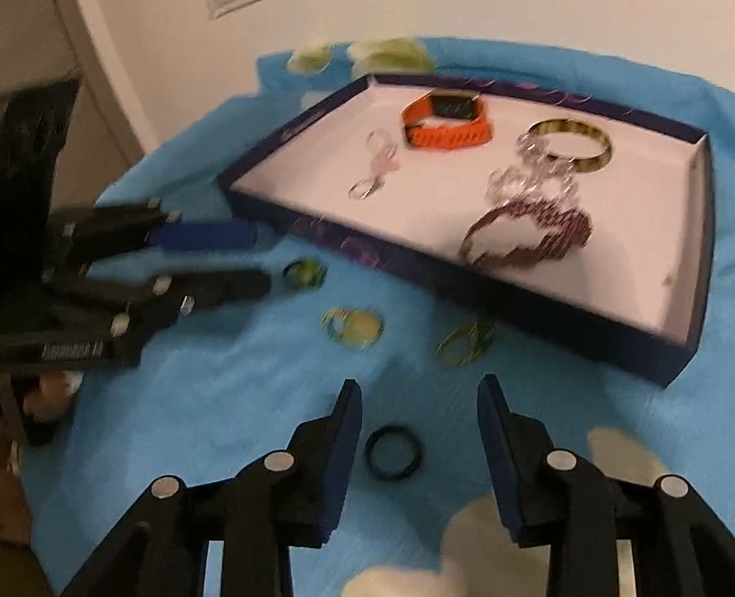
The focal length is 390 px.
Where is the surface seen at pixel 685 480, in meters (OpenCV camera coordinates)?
(0.068, 0.041, 0.056)

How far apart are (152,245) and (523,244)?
19.5 cm

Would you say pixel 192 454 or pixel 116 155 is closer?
pixel 192 454

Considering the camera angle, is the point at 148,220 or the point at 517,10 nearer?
the point at 148,220

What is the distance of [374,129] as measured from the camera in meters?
0.298

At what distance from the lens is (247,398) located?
171mm

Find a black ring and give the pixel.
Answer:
(394, 454)

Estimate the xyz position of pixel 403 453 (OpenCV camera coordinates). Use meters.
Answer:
(0.012, 0.058, 0.136)

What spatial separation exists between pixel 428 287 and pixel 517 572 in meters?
0.125

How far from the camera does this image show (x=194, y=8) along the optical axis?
1.726 feet

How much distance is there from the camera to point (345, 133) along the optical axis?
0.306m

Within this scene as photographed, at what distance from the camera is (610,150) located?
20.0cm

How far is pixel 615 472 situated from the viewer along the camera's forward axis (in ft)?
0.346

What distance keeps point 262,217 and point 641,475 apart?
24.7 cm

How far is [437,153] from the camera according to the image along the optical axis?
25.2 centimetres

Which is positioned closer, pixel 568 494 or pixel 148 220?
pixel 568 494

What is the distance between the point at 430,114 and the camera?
0.286 m

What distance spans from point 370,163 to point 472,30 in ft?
0.657
